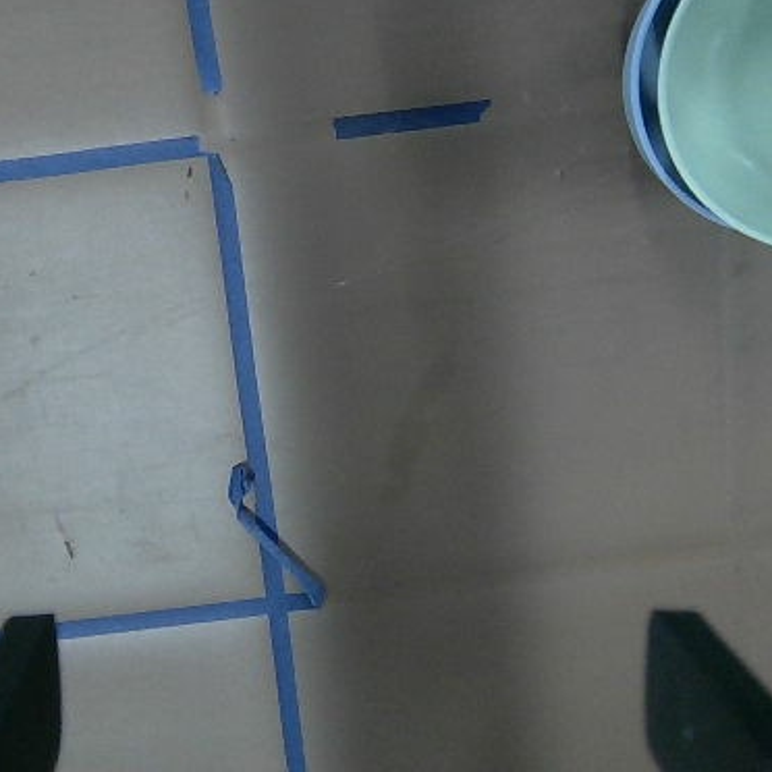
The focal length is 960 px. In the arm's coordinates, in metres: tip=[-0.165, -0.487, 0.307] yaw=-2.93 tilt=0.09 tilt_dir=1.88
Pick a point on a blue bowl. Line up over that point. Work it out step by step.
Blue bowl: pixel (654, 19)
Going straight down, the gripper lands at: (304, 274)
Gap right in the picture ≈ 0.144 m
Gap up in the picture ≈ 0.114 m
Picture right, in the arm's axes = (cos(yaw), sin(yaw)) = (cos(-2.93), sin(-2.93)) = (-0.978, -0.210)
Picture up, in the arm's axes = (-sin(yaw), cos(yaw)) = (0.210, -0.978)
Move = gap right · picture right + gap up · picture up = 0.144 · (-0.978, -0.210) + 0.114 · (0.210, -0.978) = (-0.117, -0.142) m
Target = tip + move = (-0.165, -0.487) + (-0.117, -0.142) = (-0.282, -0.629) m
Distance to move = √((-0.117)² + (-0.142)²) = 0.184 m
Lined up already (within 0.02 m)? 0.184 ≥ 0.02, so no
